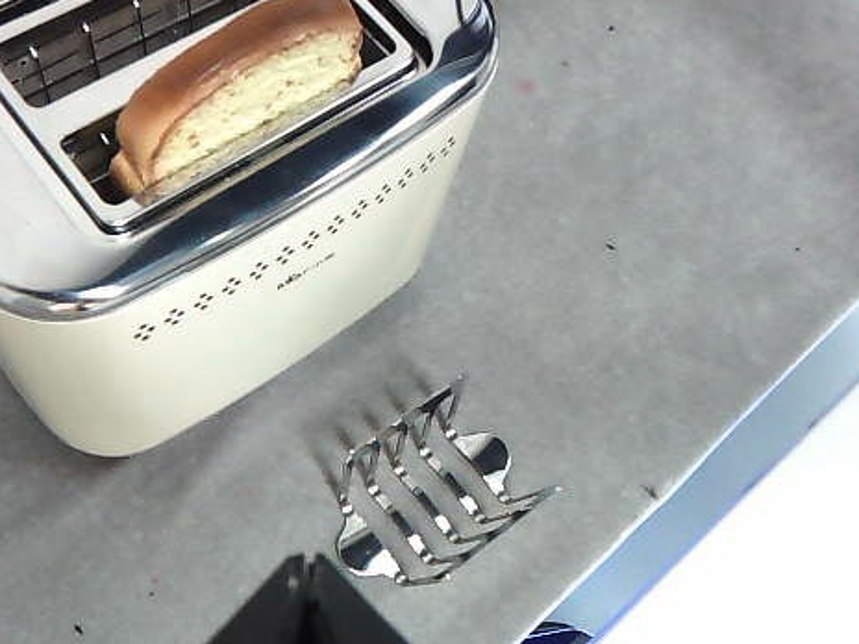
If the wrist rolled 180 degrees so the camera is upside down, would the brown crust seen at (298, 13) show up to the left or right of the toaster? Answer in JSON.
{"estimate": "left"}
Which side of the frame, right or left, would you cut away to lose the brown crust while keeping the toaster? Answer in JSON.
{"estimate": "right"}
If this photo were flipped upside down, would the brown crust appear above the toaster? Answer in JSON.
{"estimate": "no"}
